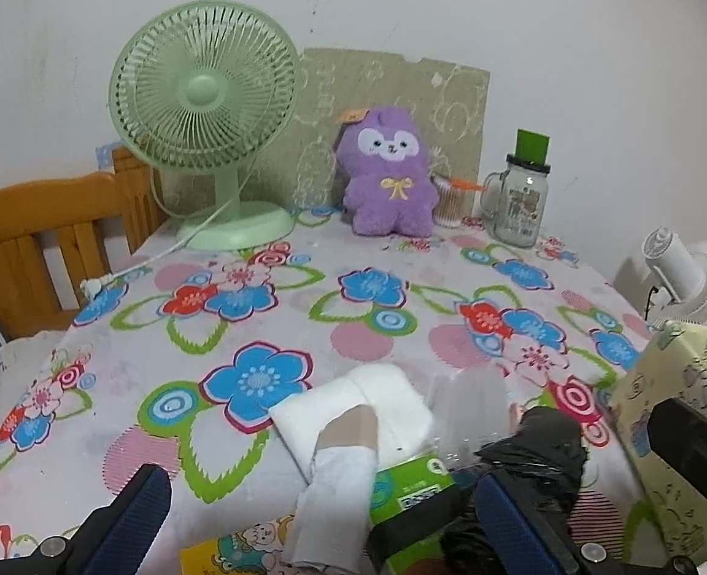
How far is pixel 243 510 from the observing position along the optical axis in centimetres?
17.5

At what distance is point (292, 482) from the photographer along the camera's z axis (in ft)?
0.640

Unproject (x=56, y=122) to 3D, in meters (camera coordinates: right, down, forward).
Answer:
(-0.528, -0.346, 0.495)

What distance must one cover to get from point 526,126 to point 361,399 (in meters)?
0.642

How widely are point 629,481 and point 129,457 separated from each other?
354 mm

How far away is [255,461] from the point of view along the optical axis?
0.206 m

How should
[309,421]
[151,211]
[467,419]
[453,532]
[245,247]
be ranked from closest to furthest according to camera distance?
[453,532], [309,421], [467,419], [245,247], [151,211]

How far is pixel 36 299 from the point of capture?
2.018 ft

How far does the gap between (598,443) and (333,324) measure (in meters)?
0.250

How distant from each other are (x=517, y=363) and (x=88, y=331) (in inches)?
16.21

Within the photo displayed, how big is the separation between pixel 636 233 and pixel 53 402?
43.16 inches

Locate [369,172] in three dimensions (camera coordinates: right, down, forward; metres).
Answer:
(0.025, -0.167, 0.530)

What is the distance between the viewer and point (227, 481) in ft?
0.625

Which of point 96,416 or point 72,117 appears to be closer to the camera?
point 96,416

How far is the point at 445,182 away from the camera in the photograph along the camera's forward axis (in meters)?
0.590

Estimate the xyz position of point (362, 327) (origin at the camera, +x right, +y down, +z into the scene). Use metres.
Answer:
(0.008, 0.036, 0.339)

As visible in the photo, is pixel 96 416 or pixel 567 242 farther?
pixel 567 242

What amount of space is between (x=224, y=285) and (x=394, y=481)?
0.963ft

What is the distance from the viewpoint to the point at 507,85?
0.582 metres

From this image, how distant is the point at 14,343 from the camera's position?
0.439 meters

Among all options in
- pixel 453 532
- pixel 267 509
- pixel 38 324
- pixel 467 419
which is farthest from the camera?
pixel 38 324

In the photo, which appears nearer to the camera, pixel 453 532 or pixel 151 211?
pixel 453 532

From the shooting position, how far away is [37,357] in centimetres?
39.2
